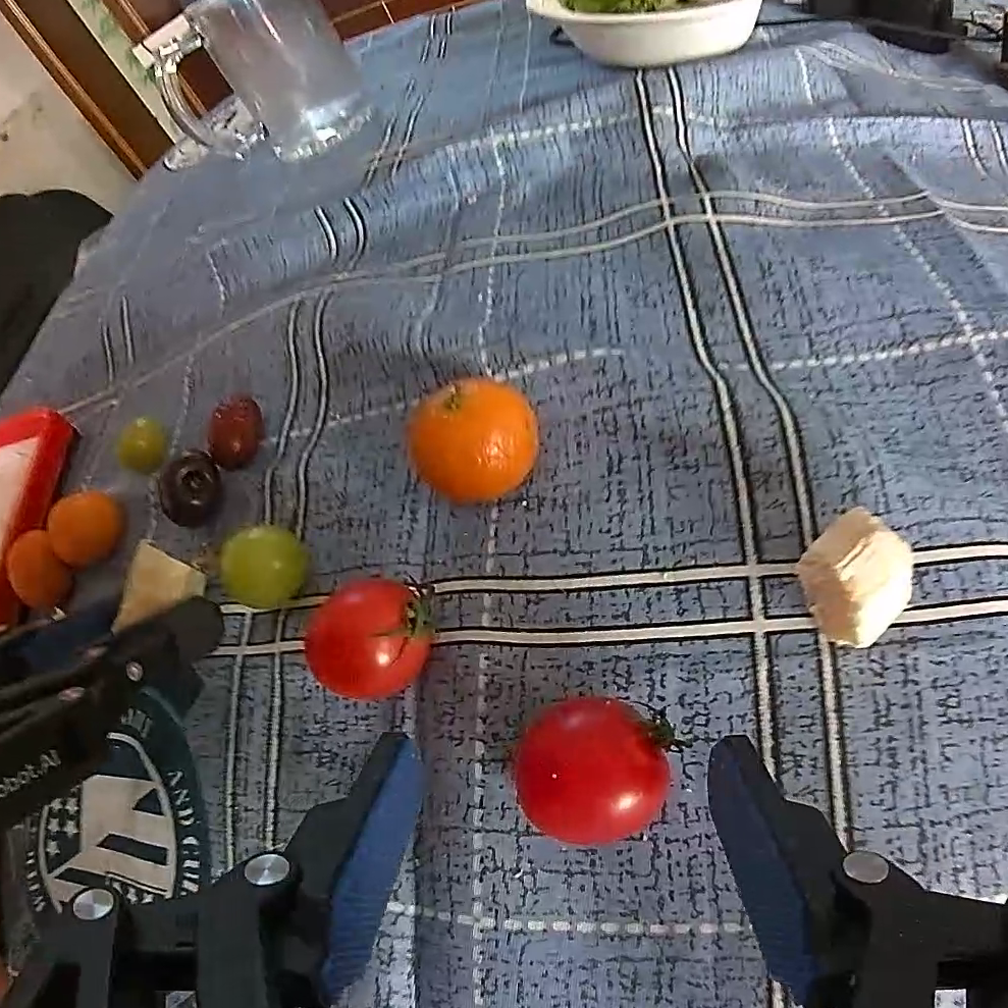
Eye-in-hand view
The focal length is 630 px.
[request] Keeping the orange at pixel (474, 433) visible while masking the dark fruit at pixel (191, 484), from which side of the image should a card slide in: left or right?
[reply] left
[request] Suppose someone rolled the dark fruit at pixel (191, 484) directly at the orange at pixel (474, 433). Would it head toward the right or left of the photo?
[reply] right
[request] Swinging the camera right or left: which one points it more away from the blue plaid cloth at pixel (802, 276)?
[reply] left
